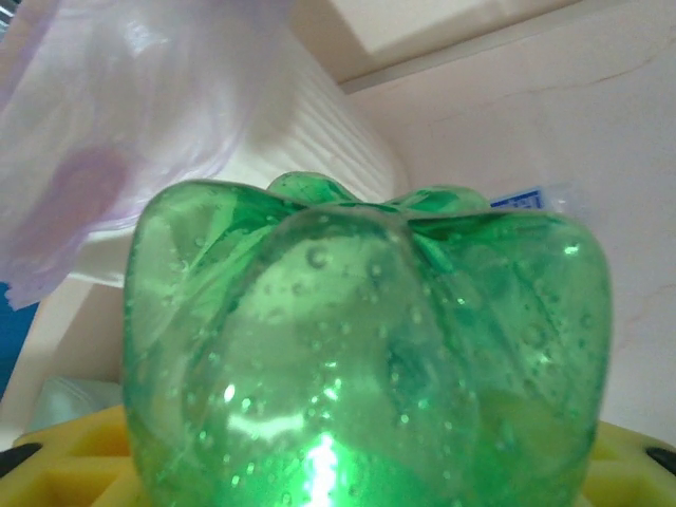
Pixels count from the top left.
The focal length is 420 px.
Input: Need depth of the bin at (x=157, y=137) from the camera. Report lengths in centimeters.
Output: About 19.3 cm.
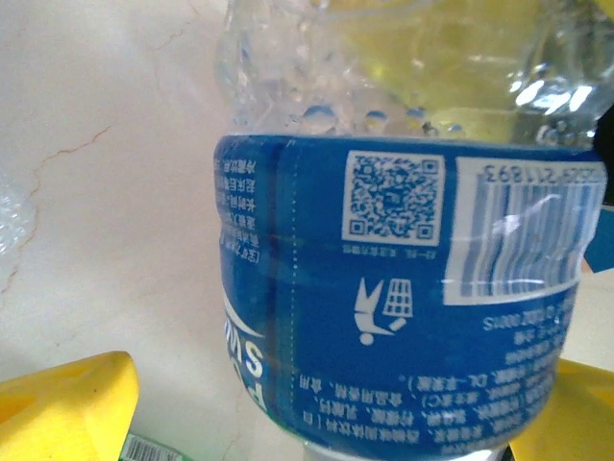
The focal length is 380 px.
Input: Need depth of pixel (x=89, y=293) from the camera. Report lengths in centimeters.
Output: About 24.7 cm.
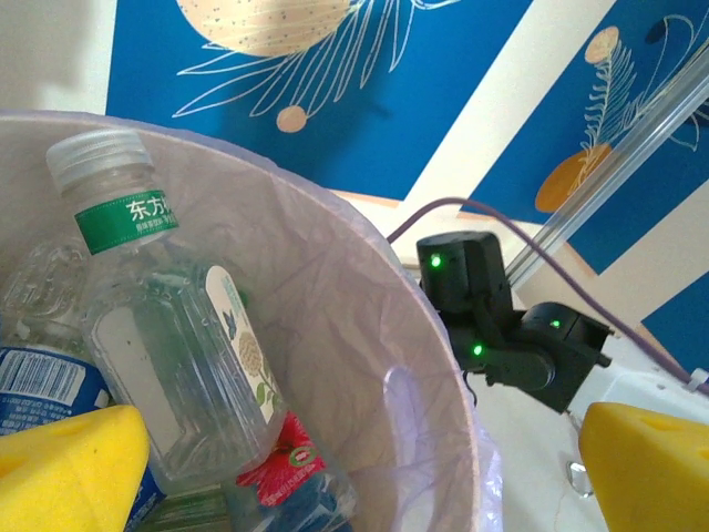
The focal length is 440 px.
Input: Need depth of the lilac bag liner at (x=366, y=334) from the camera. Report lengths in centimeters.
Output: About 24.7 cm.
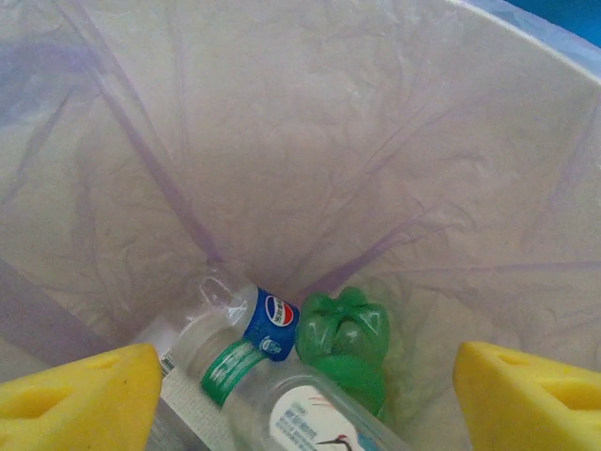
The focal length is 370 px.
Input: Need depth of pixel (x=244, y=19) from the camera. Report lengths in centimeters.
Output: About 13.4 cm.
